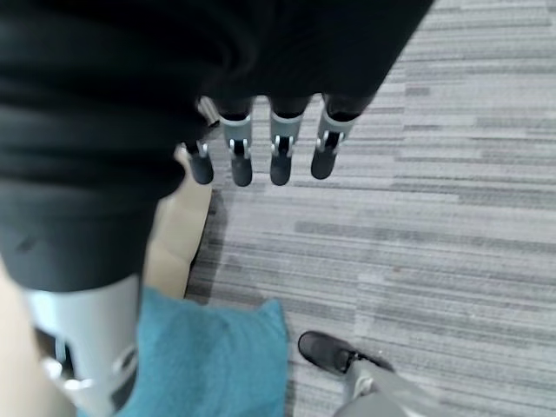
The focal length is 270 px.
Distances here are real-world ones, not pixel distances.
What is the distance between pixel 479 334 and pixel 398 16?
23.95 inches

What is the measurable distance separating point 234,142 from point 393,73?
72.0cm

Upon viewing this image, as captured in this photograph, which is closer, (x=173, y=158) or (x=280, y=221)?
(x=173, y=158)

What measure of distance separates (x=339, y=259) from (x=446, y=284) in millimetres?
201

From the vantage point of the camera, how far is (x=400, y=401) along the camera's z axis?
271 mm

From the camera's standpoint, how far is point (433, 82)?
2.175 ft

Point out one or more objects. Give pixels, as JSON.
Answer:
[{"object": "blue cushion", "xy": [208, 360]}]

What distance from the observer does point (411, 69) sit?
0.690 metres

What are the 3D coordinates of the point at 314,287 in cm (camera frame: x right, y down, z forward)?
(10.5, 14.2, 58.7)

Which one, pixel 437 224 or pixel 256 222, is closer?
pixel 437 224

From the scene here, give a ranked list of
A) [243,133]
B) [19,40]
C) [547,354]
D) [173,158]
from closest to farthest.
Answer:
[19,40] < [173,158] < [243,133] < [547,354]

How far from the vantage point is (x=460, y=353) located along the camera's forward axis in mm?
490

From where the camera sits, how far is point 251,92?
85mm

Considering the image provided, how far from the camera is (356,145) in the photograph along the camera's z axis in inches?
26.07

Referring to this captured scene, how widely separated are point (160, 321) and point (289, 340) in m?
0.332

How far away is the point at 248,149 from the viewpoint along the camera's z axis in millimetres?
168

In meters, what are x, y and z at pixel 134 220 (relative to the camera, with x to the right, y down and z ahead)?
(-0.029, 0.000, 0.062)

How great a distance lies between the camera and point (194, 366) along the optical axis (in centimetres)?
32.9
